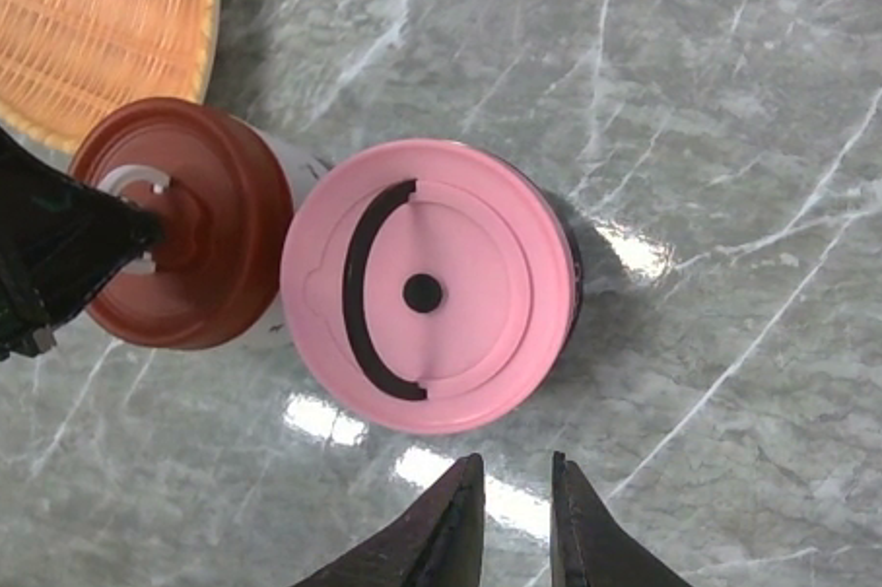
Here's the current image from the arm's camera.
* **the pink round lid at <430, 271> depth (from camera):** 315 millimeters
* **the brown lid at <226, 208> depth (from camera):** 340 millimeters
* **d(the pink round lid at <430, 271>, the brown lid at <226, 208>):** 103 millimeters
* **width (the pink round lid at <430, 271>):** 121 millimeters
